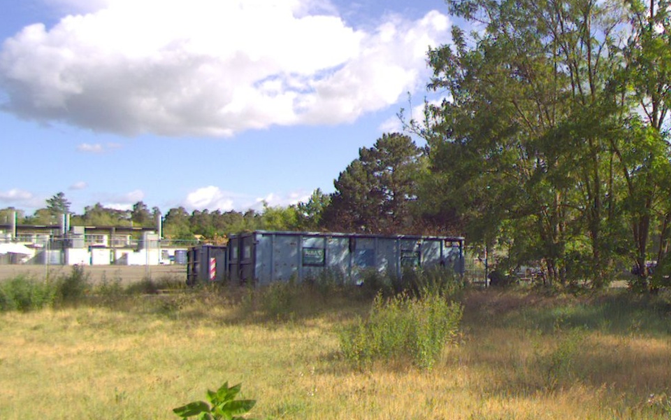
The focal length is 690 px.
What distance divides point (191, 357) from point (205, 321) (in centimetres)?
300

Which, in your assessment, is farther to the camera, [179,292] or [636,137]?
[179,292]

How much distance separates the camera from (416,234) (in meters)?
20.3

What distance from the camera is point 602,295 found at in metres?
13.6

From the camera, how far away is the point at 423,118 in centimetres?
2060

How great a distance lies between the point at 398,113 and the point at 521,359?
45.2 feet

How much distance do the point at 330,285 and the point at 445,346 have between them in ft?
27.7

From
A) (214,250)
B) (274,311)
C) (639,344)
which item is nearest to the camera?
(639,344)

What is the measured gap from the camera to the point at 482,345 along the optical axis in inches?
382

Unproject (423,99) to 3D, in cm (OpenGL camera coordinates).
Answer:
(270, 322, -2088)

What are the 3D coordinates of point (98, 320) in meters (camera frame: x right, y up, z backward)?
(-4.14, -1.91, -13.14)

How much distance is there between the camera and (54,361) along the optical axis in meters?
9.35

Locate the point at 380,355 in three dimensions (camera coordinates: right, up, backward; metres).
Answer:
(0.58, -1.76, -8.67)

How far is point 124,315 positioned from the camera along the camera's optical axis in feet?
45.1

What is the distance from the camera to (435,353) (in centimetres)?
858

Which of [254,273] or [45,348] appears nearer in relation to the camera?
[45,348]

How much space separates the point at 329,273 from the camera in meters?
18.2

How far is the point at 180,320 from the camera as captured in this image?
510 inches

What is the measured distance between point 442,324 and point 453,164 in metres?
8.22

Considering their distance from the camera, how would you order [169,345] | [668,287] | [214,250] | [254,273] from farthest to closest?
[214,250], [254,273], [668,287], [169,345]

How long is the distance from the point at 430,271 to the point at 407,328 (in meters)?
9.11

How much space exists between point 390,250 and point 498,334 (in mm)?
9258

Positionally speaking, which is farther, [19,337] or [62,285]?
[62,285]
